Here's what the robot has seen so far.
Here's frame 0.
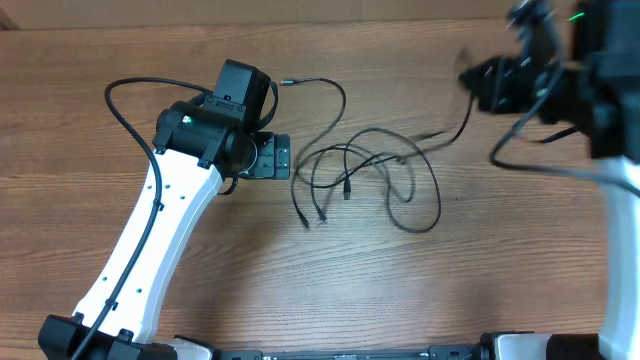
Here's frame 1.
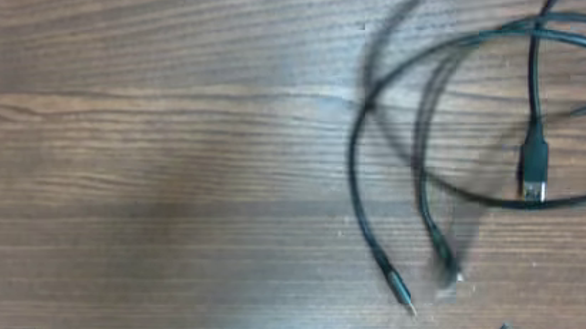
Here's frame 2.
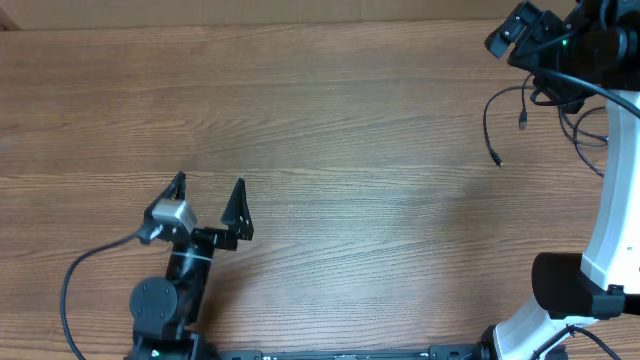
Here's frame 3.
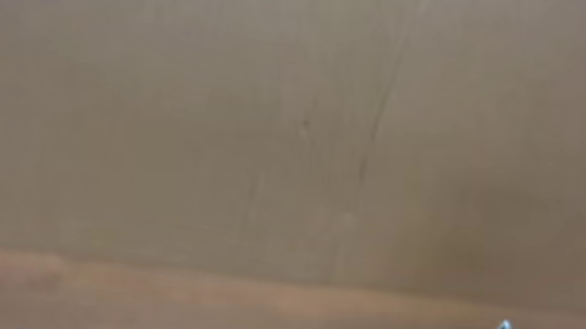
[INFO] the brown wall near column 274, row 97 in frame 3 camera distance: 595 millimeters
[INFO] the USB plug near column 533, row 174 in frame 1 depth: 299 millimeters
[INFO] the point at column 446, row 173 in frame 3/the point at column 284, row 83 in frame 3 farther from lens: the point at column 446, row 173 in frame 3
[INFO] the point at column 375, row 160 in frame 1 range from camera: 300 millimeters
